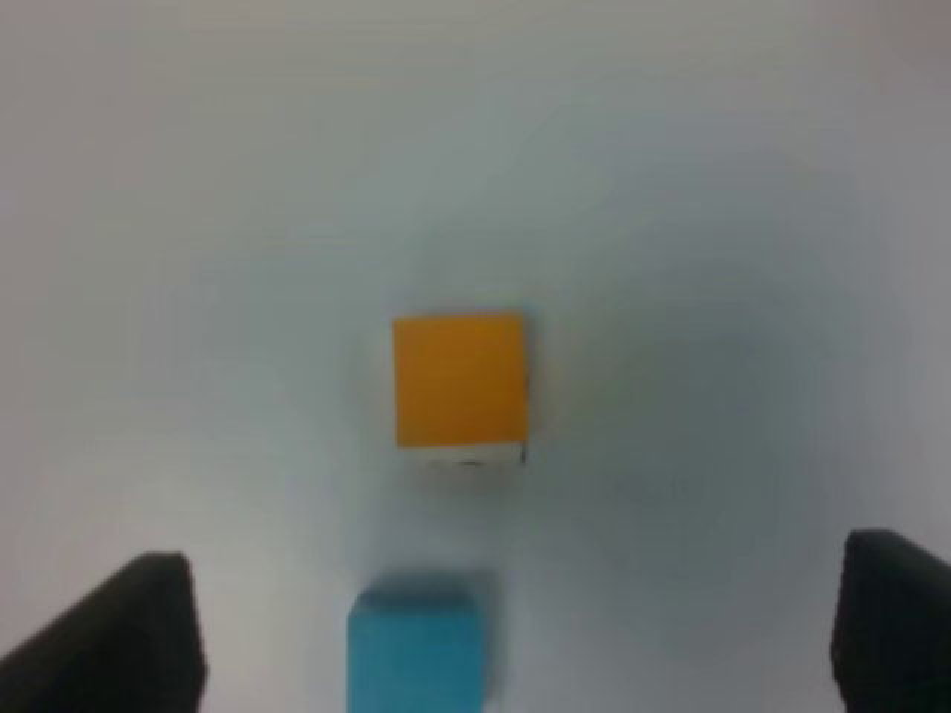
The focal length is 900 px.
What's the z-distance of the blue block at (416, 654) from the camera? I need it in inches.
About 10.6 inches.
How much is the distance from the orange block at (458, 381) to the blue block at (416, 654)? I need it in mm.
About 82 millimetres.
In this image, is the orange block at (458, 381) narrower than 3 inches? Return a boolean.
True
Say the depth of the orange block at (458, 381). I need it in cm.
About 27.6 centimetres.
